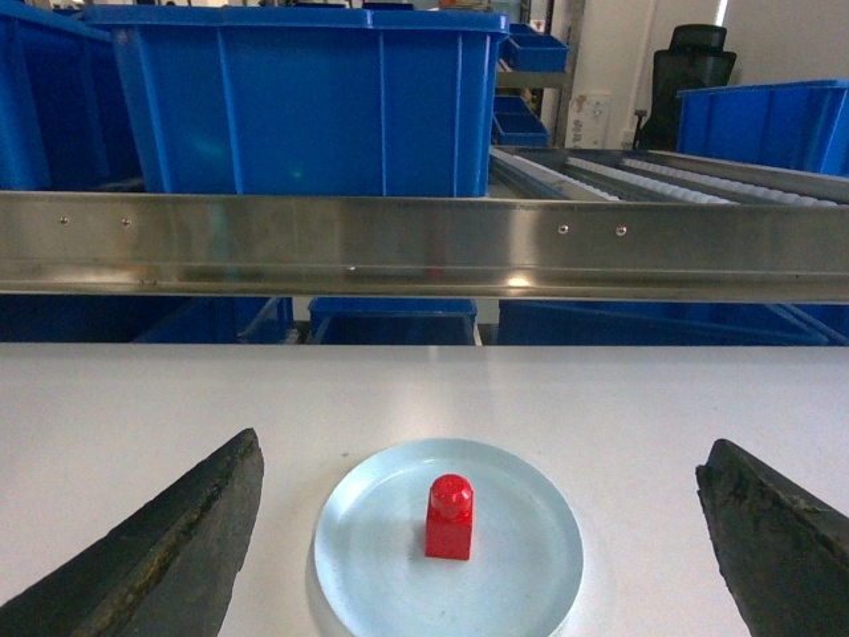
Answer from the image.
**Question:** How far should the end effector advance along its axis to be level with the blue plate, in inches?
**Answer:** Approximately 6.9 inches

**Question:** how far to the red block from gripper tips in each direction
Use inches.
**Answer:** Left 0.0 inches, down 8.2 inches, forward 6.2 inches

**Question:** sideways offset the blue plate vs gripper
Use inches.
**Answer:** Left 2.2 inches

